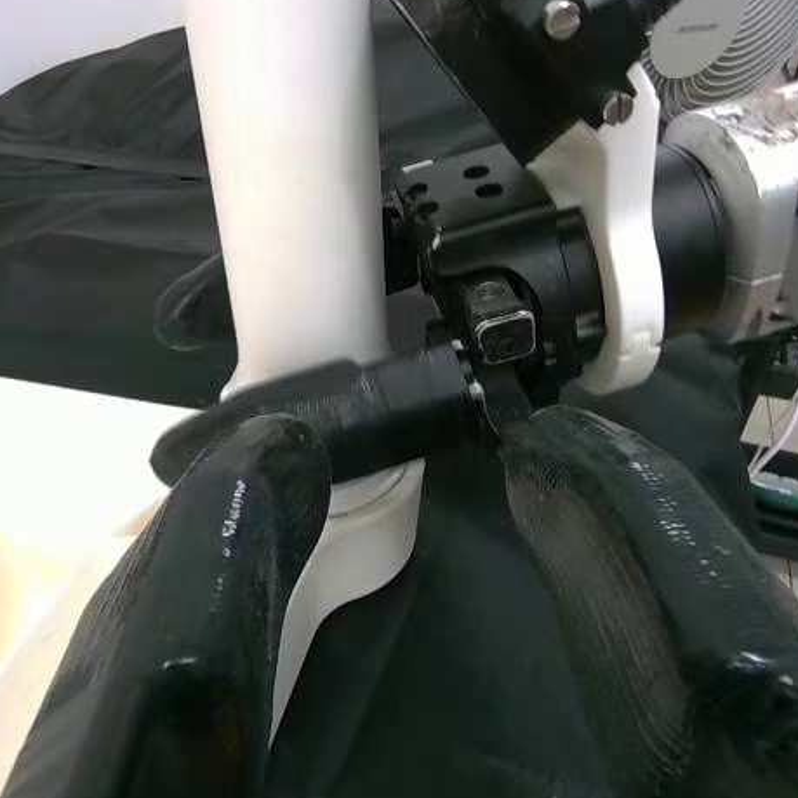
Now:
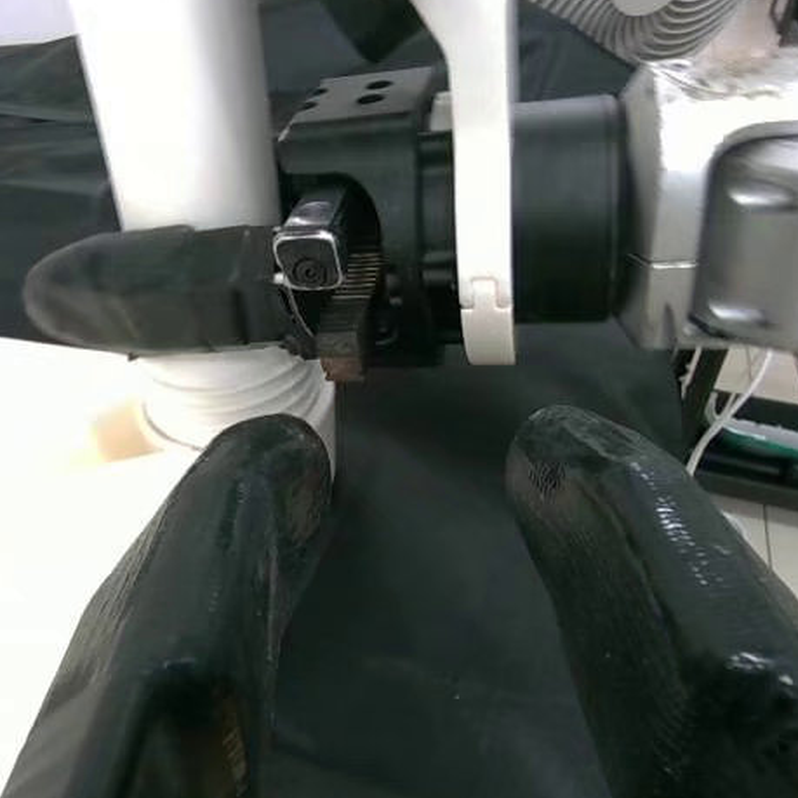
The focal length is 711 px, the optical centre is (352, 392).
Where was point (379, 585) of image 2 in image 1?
[459, 666]
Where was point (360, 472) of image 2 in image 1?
[433, 545]
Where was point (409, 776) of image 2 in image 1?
out of view
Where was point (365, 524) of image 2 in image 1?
[441, 601]
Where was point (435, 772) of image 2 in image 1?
out of view
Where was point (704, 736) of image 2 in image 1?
on the gripper
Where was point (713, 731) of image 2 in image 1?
on the gripper
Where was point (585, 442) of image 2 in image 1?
on the gripper
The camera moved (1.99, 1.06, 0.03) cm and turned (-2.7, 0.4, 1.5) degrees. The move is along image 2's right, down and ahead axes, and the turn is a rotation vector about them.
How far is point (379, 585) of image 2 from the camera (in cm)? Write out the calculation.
Same point in image 1: (459, 666)
Lens distortion: small
With the camera's turn undone = (459, 666) rotated by (2.7, -0.4, -1.5) degrees = (459, 625)
Parallax in x = 459 - 379 = 80 px
Pixels from centre = 459 - 352 = 107 px
Depth = (focal length * move right - pixels from centre * move ahead) / parallax = (711 * 1.99 - 107 * 0.03) / 80 = (1414.89 - 3.21) / 80 = 1411.68 / 80 = 17.6 cm
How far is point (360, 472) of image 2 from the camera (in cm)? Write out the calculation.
Same point in image 1: (433, 545)
Lens distortion: small
With the camera's turn undone = (433, 545) rotated by (2.7, -0.4, -1.5) degrees = (431, 508)
Parallax in x = 431 - 360 = 71 px
Pixels from centre = 431 - 352 = 79 px
Depth = (focal length * move right - pixels from centre * move ahead) / parallax = (711 * 1.99 - 79 * 0.03) / 71 = (1414.89 - 2.37) / 71 = 1412.52 / 71 = 19.9 cm
